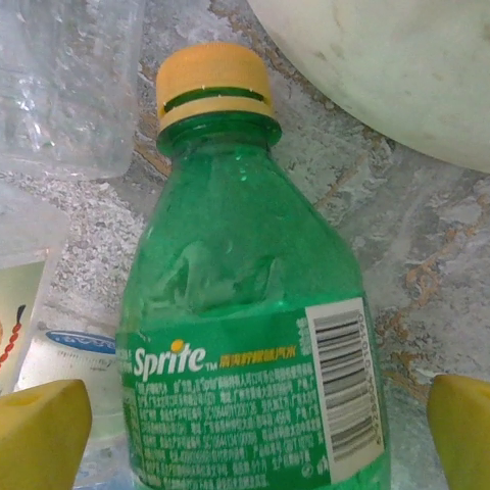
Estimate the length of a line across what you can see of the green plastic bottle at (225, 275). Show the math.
Real size ≈ 5.0 cm
Edges: (125, 288), (354, 259)
Apparent size = √((354 - 125)² + (288 - 259)²) = 231 px
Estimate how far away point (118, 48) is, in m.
0.132
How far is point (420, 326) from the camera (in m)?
0.122
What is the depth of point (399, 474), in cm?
12.2
